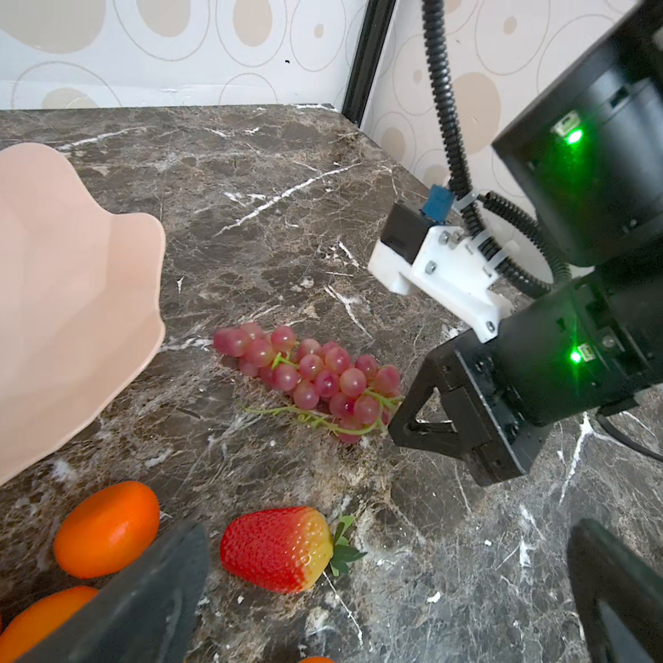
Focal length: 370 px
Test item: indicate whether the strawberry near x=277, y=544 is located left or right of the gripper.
Easy: left.
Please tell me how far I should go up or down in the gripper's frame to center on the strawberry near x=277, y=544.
You'd move 9.8 cm down.
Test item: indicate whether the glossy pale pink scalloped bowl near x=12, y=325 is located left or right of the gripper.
Easy: left.
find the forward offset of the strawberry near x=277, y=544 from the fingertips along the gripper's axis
Around 7.0 cm to go.
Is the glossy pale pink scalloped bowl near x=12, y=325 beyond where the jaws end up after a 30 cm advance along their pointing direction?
No
